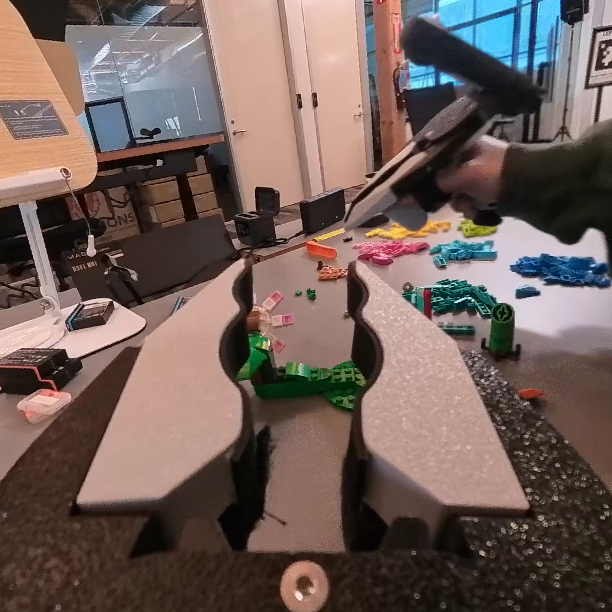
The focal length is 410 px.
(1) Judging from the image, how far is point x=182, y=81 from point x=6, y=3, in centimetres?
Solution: 405.1 centimeters
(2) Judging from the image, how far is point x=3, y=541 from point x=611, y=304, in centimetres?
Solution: 43.1 centimeters
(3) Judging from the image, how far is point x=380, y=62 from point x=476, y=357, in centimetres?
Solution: 430.4 centimeters
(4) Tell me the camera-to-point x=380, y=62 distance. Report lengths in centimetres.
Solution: 372.6 centimeters
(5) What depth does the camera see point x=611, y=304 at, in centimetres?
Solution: 35.7 centimeters
